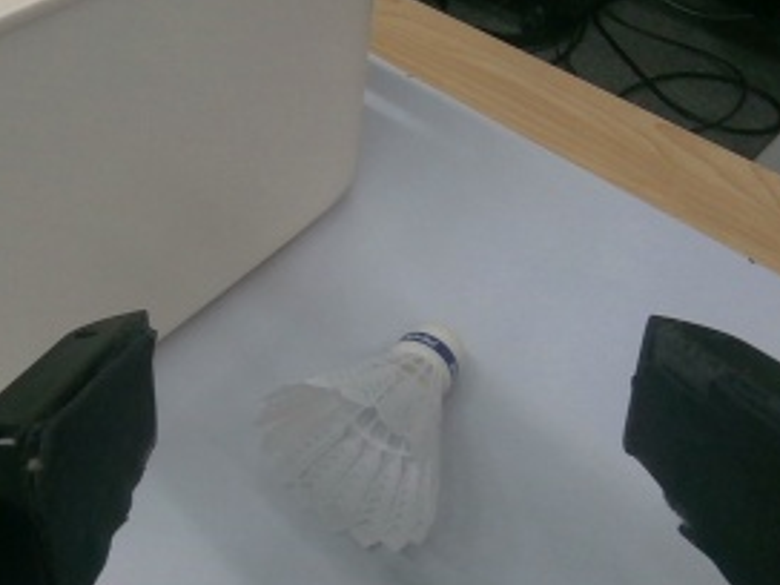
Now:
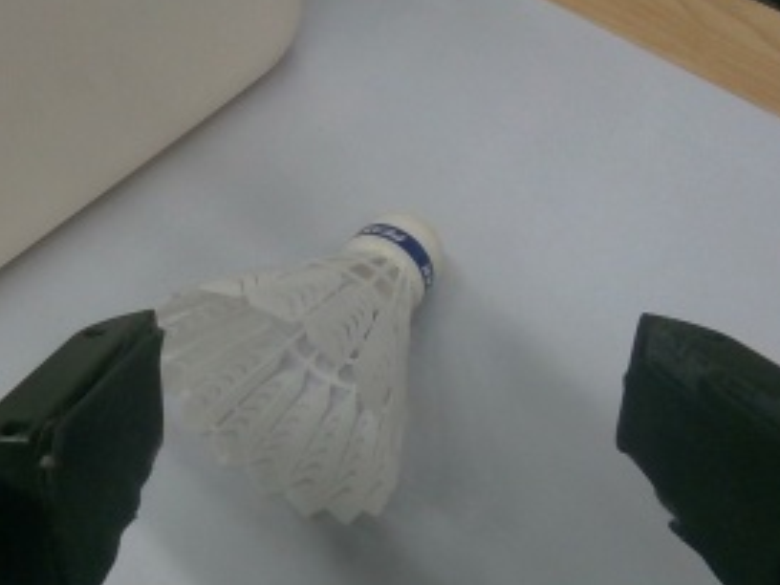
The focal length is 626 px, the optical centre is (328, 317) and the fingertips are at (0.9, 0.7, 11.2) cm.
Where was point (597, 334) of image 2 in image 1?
[593, 418]
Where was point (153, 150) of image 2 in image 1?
[242, 278]
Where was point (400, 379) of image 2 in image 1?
[435, 447]
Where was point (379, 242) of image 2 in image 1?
[419, 346]
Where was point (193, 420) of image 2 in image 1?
[281, 474]
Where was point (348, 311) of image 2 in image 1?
[397, 396]
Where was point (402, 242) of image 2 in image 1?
[435, 346]
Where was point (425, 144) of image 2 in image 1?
[452, 268]
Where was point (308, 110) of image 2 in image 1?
[361, 241]
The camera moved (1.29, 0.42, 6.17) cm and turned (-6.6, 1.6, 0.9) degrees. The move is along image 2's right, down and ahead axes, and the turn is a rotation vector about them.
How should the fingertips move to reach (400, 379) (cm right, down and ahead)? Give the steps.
Same point in image 1: (435, 447)
Lens distortion: small
Without the rotation = (435, 447) rotated by (6.6, -1.6, -0.9) degrees = (417, 371)
Parallax in x = 417 - 400 = 17 px
Pixels from centre = 417 - 328 = 89 px
Depth = (focal length · move right - pixels from centre · move ahead) / parallax = (626 · 1.29 - 89 · 6.17) / 17 = (807.54 - 549.13) / 17 = 258.41 / 17 = 15.2 cm
Right of the camera = (x - centre x) · depth / focal length = (400 - 328) · 15.2 / 626 = 1.7 cm
Down from the camera = (y - centre y) · depth / focal length = (379 - 317) · 15.2 / 626 = 1.5 cm
From the fingertips = (right, down, depth) - fingertips = (1.7, 1.5, 15.2) - (0.9, 0.7, 11.2) = (0.8, 0.8, 4.0) cm
If I closed now, would that point be between the fingertips? no
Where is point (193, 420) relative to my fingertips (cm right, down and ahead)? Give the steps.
Same point in image 1: (281, 474)
Lens distortion: small
Without the rotation = (281, 474) rotated by (6.6, -1.6, -0.9) degrees = (266, 400)
Parallax in x = 266 - 193 = 73 px
Pixels from centre = 266 - 328 = -62 px
Depth = (focal length · move right - pixels from centre · move ahead) / parallax = (626 · 1.29 - (-62) · 6.17) / 73 = (807.54 - (-382.54)) / 73 = 1190.08 / 73 = 16.3 cm
Right of the camera = (x - centre x) · depth / focal length = (193 - 328) · 16.3 / 626 = -3.5 cm
Down from the camera = (y - centre y) · depth / focal length = (420 - 317) · 16.3 / 626 = 2.7 cm
From the fingertips = (right, down, depth) - fingertips = (-3.5, 2.7, 16.3) - (0.9, 0.7, 11.2) = (-4.4, 2.0, 5.1) cm
If I closed now, would that point be between the fingertips? no
